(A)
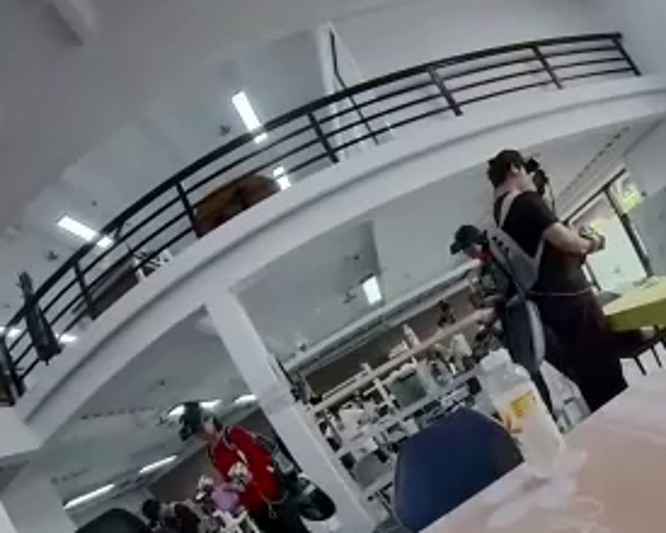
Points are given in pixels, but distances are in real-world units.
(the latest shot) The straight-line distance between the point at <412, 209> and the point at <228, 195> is 1.8 m.
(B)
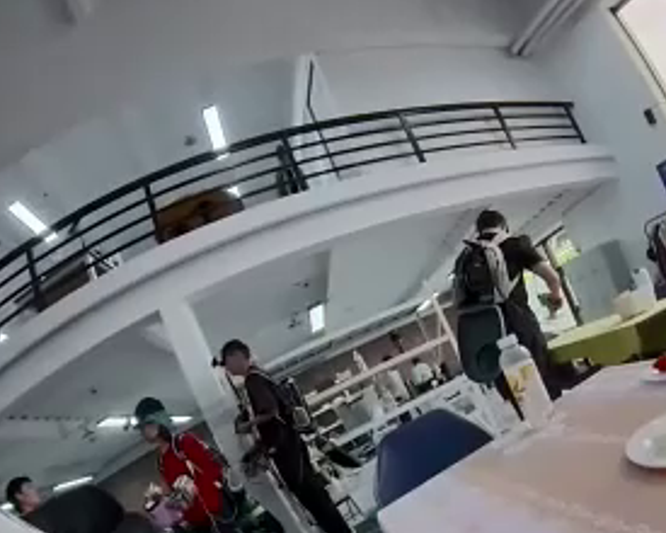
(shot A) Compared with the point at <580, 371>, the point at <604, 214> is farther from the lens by 2.8 m.
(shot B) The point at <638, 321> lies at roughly 1.3 m from the camera.
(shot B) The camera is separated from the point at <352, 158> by 4.1 m.
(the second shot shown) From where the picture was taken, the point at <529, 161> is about 3.9 m away.
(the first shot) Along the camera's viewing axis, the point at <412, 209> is 3.6 m out.
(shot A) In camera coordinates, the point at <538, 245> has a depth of 1.6 m.
